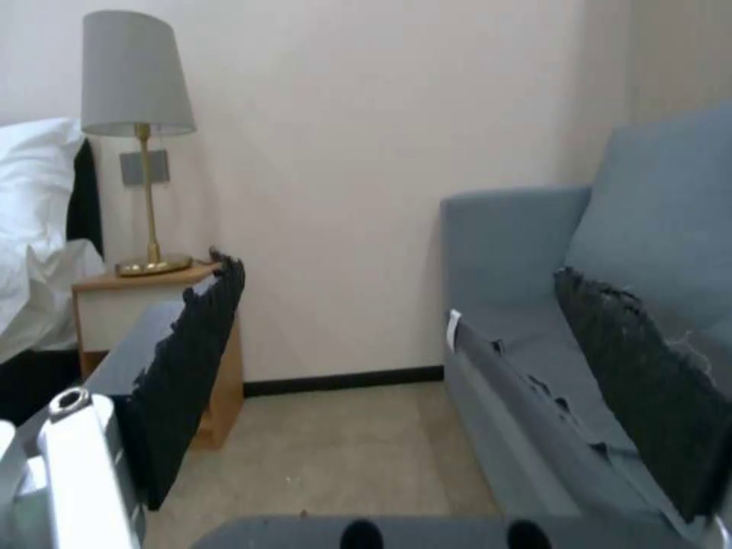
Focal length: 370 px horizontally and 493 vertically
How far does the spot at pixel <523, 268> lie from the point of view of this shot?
About 1320 millimetres from the camera.
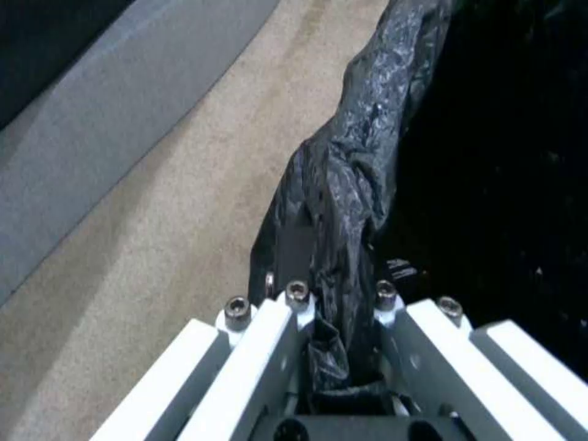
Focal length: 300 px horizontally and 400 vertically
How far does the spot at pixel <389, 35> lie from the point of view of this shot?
About 129 millimetres from the camera.
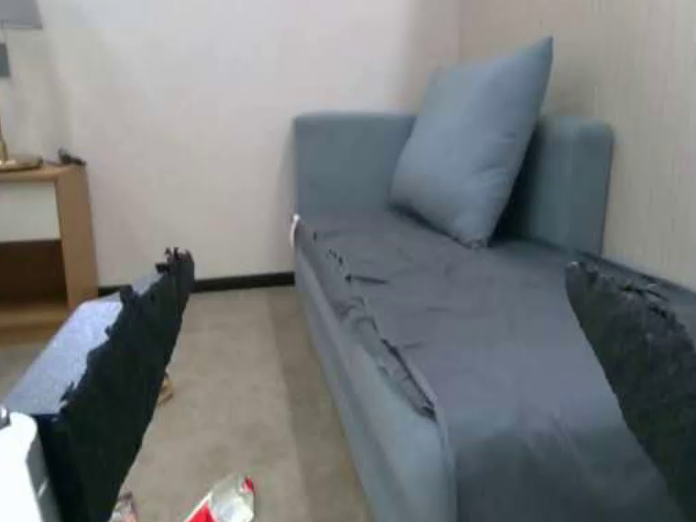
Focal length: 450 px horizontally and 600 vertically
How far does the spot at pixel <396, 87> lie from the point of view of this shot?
About 2009 millimetres from the camera.
